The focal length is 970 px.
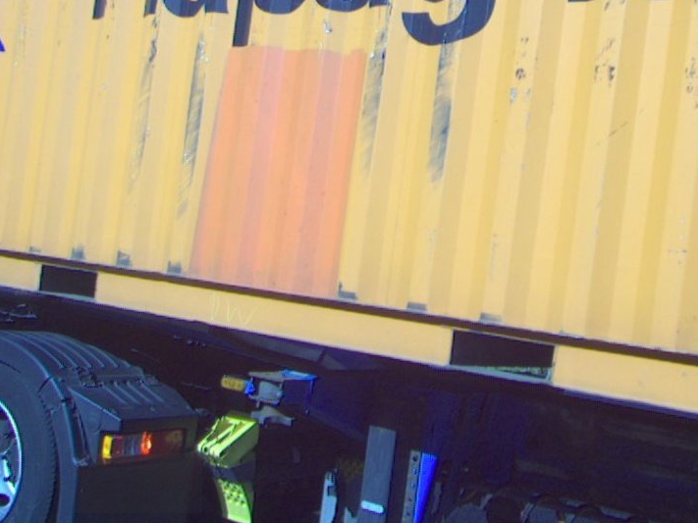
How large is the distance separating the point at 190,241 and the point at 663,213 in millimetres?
1827

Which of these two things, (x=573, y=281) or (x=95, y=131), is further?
(x=95, y=131)

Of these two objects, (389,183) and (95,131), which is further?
(95,131)

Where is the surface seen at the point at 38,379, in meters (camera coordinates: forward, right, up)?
(4.20, -1.30, -0.48)

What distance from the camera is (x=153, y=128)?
3.96 meters

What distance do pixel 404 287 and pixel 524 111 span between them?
0.69 metres

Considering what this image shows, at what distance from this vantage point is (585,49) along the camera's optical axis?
2964 millimetres

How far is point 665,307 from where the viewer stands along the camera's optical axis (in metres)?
2.77

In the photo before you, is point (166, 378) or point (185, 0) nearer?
point (185, 0)

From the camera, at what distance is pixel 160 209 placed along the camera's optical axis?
393 cm

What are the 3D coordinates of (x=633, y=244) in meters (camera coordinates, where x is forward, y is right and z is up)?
(2.81, 0.84, 0.05)

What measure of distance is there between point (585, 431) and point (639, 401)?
113cm

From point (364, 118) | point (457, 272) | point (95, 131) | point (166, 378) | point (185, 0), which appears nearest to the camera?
point (457, 272)

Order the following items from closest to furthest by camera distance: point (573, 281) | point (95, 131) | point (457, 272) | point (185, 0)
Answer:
point (573, 281) → point (457, 272) → point (185, 0) → point (95, 131)

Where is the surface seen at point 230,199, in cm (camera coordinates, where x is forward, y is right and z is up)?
(374, -44, 22)

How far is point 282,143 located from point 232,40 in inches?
18.2

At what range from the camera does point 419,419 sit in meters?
3.65

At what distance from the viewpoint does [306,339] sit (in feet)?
11.8

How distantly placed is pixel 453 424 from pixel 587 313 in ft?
3.53

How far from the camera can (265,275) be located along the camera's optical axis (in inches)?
141

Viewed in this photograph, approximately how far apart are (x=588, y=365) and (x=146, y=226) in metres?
1.90

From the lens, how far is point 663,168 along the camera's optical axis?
2.81 metres

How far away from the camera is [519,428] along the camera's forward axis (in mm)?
4039
